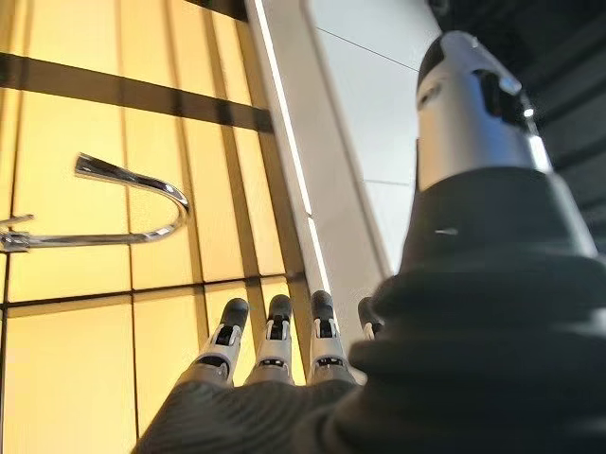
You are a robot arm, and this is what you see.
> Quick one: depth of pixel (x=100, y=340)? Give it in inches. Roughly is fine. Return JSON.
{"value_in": 24}
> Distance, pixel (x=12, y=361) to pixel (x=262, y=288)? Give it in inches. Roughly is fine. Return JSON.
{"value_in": 20}
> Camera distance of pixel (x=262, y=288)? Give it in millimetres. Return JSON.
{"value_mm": 813}
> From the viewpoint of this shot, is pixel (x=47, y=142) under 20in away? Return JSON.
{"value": false}
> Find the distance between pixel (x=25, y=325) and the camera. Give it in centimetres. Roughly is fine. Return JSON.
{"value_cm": 55}
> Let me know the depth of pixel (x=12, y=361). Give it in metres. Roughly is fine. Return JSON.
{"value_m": 0.53}
